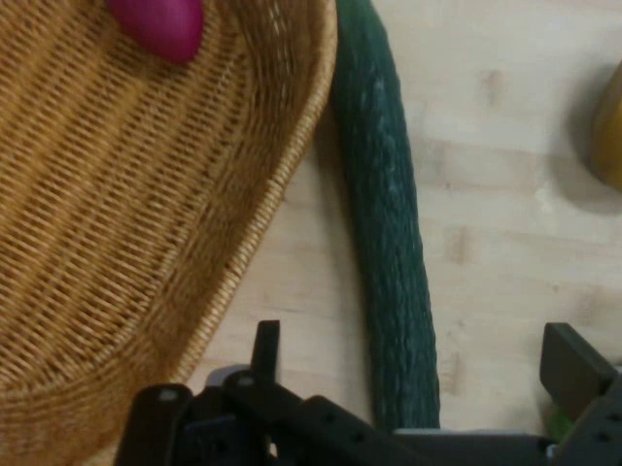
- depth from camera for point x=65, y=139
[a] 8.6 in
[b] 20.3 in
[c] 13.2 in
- c
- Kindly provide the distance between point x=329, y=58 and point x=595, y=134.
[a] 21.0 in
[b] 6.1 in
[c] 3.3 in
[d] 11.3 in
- b
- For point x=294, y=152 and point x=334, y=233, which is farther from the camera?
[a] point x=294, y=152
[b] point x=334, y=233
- b
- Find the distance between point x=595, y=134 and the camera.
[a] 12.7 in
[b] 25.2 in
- a
